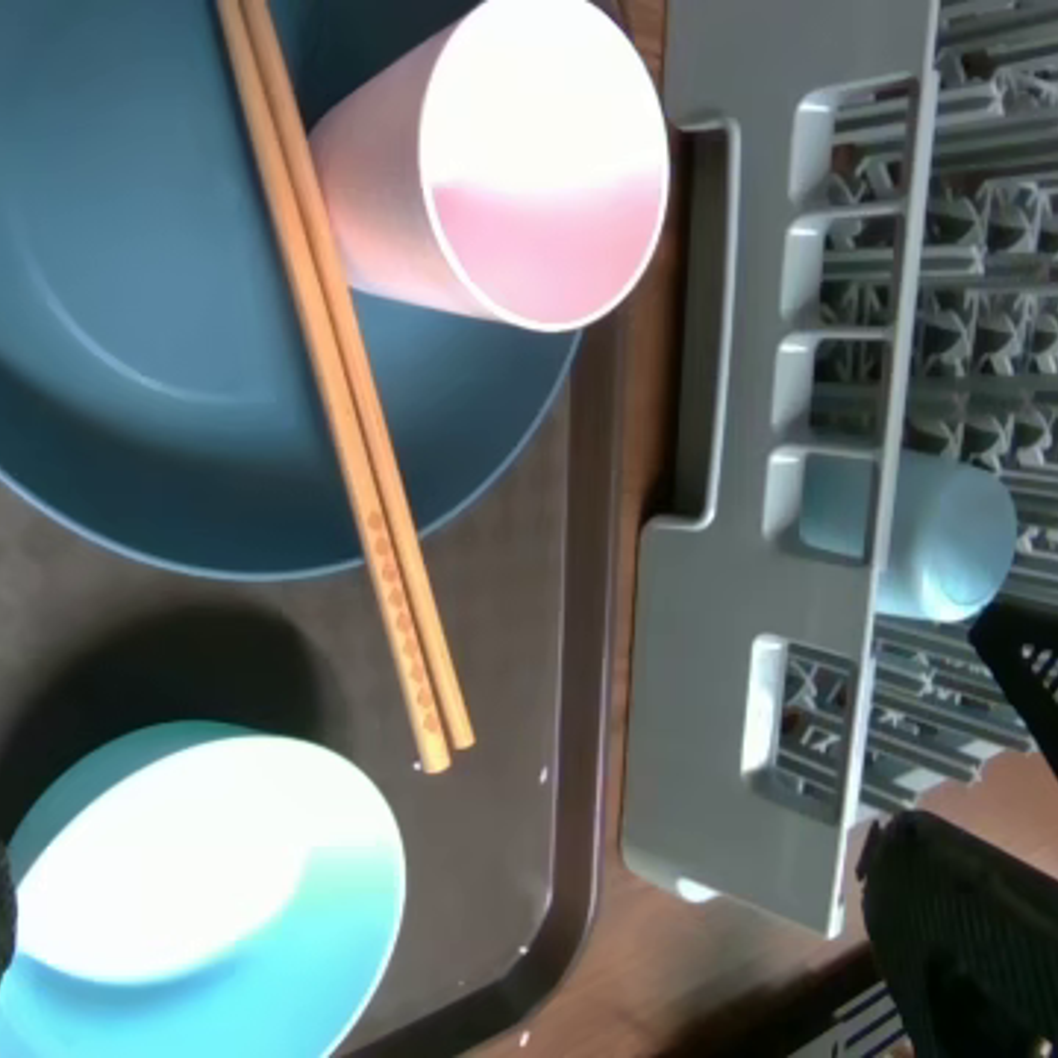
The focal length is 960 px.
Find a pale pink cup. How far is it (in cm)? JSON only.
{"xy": [492, 157], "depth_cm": 25.4}
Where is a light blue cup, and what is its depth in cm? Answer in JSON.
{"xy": [251, 988], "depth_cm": 30.2}
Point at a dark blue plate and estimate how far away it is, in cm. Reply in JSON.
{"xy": [48, 210], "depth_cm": 24.2}
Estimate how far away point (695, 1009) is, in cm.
48.6
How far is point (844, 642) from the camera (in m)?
0.331
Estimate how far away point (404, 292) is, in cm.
25.7
